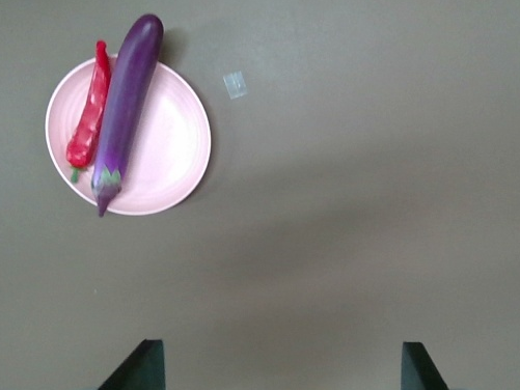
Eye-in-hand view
Suppose this photo were printed on window glass so it reads correctly from indoors. Seen from indoors, is the red chili at pixel (82, 146) to the left or right of the small pale scrap at pixel (235, 81)?
left
Would the pink plate at pixel (172, 141) sit on the left once the photo is rotated through 180 degrees?
no
